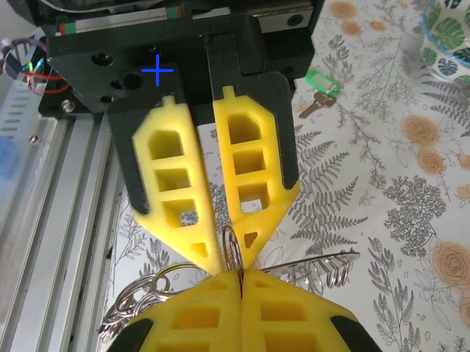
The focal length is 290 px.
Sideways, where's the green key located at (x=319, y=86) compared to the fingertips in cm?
Right 10 centimeters.

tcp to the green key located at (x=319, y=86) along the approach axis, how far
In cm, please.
29 centimeters.

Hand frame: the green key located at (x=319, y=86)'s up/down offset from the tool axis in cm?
Up 2 centimeters.

